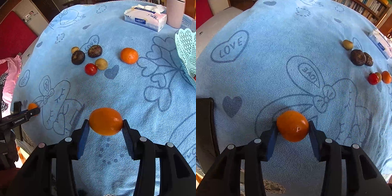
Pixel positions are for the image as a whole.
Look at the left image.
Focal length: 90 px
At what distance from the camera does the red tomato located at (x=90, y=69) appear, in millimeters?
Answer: 195 mm.
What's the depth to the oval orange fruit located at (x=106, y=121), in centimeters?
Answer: 10.6 cm.
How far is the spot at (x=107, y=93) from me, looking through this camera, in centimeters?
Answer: 18.8 cm.
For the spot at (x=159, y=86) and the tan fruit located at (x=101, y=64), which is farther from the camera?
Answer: The tan fruit located at (x=101, y=64).
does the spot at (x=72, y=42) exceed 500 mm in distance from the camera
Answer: No.
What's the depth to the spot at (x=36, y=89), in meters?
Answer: 0.277 m.
